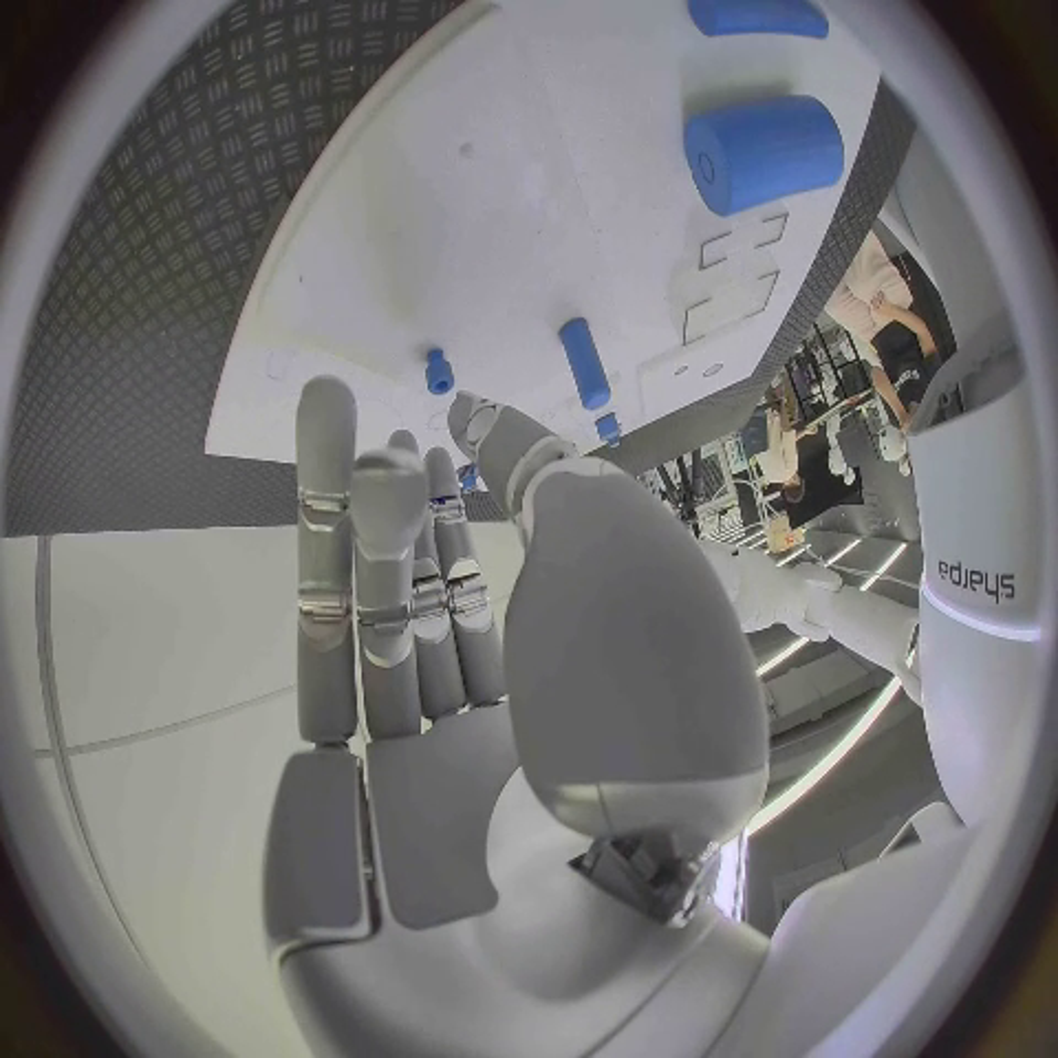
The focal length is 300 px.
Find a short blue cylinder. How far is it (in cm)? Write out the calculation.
Pixel: (578, 342)
Edge pixels: (571, 322), (599, 406)
Span in pixels = sqrt((599 - 571)^2 + (406 - 322)^2) = 89 px
Actual span: about 4.1 cm
Depth = focal length * actual span / span in pixels = 300 * 4.1 / 89 = 13.8 cm
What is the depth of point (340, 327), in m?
0.10
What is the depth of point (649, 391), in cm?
26.0
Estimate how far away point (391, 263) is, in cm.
8.6
